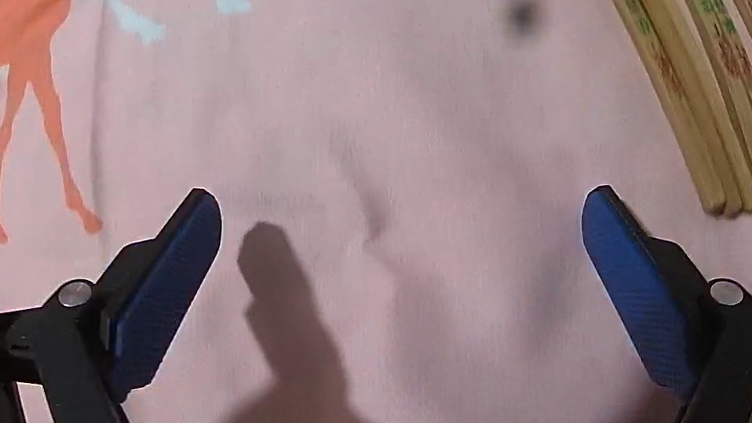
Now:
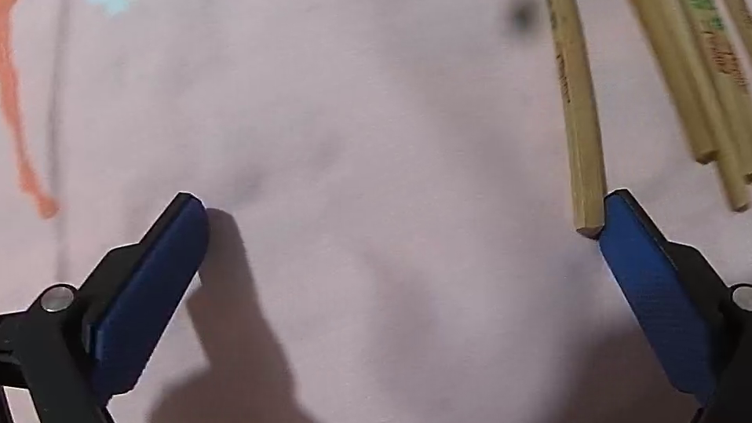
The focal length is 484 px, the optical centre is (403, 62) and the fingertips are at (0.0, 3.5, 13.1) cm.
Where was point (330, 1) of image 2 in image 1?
[352, 24]
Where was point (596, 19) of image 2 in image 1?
[608, 31]
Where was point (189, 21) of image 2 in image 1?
[220, 47]
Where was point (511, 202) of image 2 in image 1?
[524, 206]
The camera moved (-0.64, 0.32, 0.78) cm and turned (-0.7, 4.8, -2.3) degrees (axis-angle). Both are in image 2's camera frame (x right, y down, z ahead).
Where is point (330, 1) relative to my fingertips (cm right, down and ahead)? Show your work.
In image 1: (352, 24)
Lens distortion: small
With the camera's turn undone = (352, 24) rotated by (0.7, -4.8, 2.3) degrees = (312, 15)
Disparity in x = 312 − 330 = -18 px
Pixels from centre = 312 − 403 = -91 px
Depth = (focal length × move right − pixels from centre × move ahead) / disparity = (484 × (-0.64) − (-91) × 0.78) / (-18) = (-309.76 − (-70.98)) / (-18) = -238.78 / (-18) = 13.3 cm
Right of the camera = (x − centre x) × depth / focal length = (330 − 403) × 13.3 / 484 = -2.0 cm
Down from the camera = (y − centre y) × depth / focal length = (1 − 62) × 13.3 / 484 = -1.7 cm
From the fingertips = (right, down, depth) − fingertips = (-2.0, -1.7, 13.3) − (0.0, 3.5, 13.1) = (-2.0, -5.2, 0.2) cm
Between the fingers? no
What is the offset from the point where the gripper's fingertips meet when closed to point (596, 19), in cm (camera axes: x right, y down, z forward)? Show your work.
In image 1: (608, 31)
Lens distortion: too large to triangulate
Estimated depth ≈ 13.6 cm
Right of the camera ≈ 5.7 cm
Down from the camera ≈ -1.3 cm
From the fingertips = (right, down, depth) − fingertips = (5.7, -1.3, 13.6) − (0.0, 3.5, 13.1) = (5.7, -4.8, 0.5) cm
Between the fingers? no
